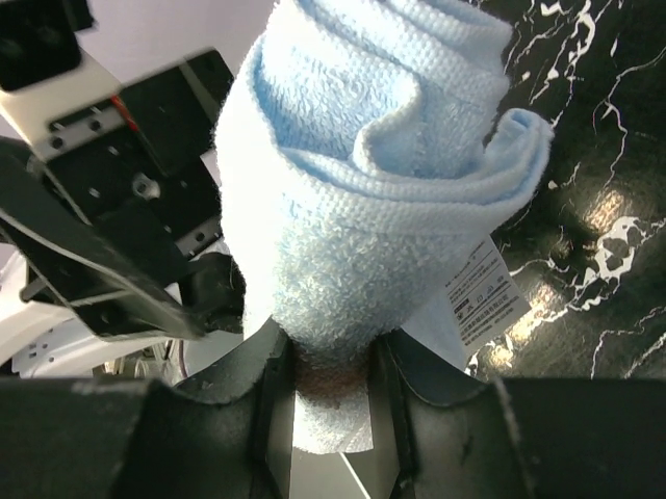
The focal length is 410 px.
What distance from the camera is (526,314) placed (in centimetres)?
31.1

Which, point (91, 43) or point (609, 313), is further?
point (91, 43)

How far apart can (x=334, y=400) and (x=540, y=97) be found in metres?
0.286

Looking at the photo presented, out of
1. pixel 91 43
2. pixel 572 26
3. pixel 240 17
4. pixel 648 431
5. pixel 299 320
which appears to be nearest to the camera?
pixel 648 431

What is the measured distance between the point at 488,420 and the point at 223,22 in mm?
683

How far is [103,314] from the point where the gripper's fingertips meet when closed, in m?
0.121

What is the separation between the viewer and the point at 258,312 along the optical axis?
0.117m

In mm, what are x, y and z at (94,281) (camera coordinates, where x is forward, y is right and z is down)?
(187, -112, 13)

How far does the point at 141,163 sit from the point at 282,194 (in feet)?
0.569

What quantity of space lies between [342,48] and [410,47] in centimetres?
1.3

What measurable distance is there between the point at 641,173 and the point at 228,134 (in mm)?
274

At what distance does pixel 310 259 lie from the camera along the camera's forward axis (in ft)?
0.295

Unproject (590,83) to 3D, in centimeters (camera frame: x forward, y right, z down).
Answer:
(27.9, 17.6, -11.8)

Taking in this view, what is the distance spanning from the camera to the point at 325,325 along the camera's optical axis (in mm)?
106

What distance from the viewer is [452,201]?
84mm

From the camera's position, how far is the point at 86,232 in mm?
174

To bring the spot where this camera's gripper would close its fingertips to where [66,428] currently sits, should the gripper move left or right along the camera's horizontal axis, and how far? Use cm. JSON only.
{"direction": "left", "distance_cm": 1.9}

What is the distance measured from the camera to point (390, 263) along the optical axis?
0.089 m

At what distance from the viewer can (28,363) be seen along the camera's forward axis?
42.0 cm

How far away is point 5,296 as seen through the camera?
32.8 cm

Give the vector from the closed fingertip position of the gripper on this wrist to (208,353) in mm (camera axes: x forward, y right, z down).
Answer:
(590, -232, 163)

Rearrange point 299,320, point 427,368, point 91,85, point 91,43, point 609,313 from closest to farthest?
point 427,368, point 299,320, point 91,85, point 609,313, point 91,43

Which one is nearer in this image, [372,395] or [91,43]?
[372,395]

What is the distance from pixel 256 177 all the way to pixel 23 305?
0.333 m

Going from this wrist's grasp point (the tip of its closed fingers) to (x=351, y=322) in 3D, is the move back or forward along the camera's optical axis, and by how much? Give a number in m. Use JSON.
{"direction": "back", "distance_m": 0.045}

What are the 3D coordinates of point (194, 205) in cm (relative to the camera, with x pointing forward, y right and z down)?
(24.1, -8.5, -2.9)

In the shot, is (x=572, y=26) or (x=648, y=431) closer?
(x=648, y=431)
